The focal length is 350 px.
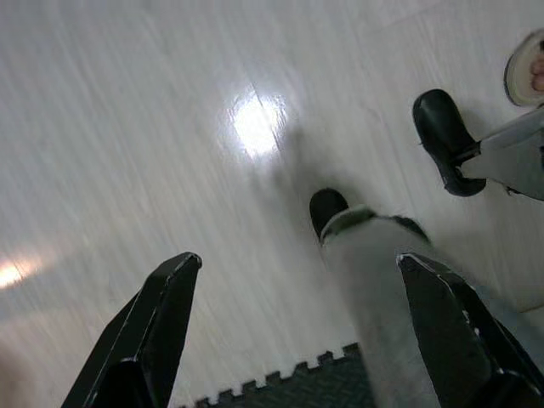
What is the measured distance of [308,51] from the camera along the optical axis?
1.879 feet

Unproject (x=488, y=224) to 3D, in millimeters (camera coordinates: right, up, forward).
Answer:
(386, -35, 624)

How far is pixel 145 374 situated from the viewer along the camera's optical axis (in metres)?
0.068

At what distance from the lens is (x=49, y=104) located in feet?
1.983

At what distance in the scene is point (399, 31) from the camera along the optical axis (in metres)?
0.561

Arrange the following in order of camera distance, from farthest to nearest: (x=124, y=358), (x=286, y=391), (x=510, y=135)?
(x=286, y=391), (x=510, y=135), (x=124, y=358)

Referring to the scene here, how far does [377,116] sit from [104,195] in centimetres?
51.7

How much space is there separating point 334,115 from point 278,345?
18.15 inches

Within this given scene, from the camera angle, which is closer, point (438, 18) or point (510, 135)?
point (510, 135)

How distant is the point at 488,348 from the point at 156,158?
62.8cm

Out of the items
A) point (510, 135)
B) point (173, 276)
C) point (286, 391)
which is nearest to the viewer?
point (173, 276)

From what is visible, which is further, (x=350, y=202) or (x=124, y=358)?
(x=350, y=202)

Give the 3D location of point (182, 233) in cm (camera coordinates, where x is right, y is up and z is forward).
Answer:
(-17.3, -5.3, 65.2)

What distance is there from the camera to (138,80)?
597 mm

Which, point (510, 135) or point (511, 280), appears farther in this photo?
point (511, 280)

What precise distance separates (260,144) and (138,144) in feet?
0.721

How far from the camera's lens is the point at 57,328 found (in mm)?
706

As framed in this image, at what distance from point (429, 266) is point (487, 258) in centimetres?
65.6

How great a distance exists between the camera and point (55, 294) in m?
0.691

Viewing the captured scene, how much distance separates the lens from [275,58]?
57.9 centimetres

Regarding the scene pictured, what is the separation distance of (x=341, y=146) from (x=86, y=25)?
475 mm

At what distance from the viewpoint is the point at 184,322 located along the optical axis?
95 millimetres

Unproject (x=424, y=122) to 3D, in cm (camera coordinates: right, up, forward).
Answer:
(24.9, 13.7, 57.3)
